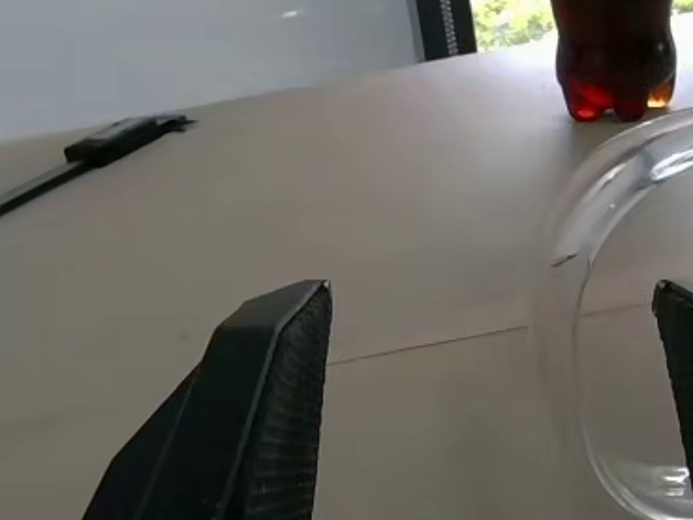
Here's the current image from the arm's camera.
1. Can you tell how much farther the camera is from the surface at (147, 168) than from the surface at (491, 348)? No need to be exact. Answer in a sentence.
Behind the surface at (491, 348), at a greater camera distance, sits the surface at (147, 168), by 26 cm.
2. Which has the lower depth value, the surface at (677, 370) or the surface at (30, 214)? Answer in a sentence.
Of the surface at (677, 370) and the surface at (30, 214), the one in front from the camera's view is the surface at (677, 370).
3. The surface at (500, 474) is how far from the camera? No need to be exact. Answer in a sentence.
The distance between the lens and the surface at (500, 474) is 16 cm.
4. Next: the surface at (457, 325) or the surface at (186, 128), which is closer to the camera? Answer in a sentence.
Comparing how far the surface at (457, 325) and the surface at (186, 128) are from the camera, the nearer is the surface at (457, 325).
